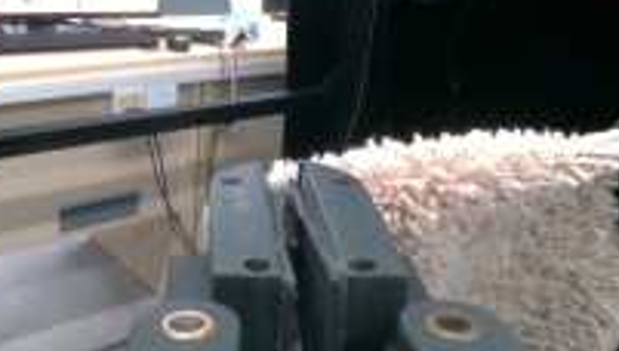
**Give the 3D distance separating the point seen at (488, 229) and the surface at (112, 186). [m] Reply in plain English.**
It's about 1.49 m.

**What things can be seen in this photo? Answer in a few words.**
Gripper jaws, shaggy fabric, desk, monitor, cables, dark bar

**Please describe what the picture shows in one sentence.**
A dark two-jaw gripper points toward a shaggy, light-coloured piece of material, with a dark bar and a desk holding a screen behind it.

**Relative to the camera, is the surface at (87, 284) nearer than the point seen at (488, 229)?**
no

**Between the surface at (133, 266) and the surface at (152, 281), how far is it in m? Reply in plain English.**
About 0.10 m apart.

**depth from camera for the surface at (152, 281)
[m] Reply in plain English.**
The surface at (152, 281) sits about 1.95 m away.

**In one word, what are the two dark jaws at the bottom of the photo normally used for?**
Gripping

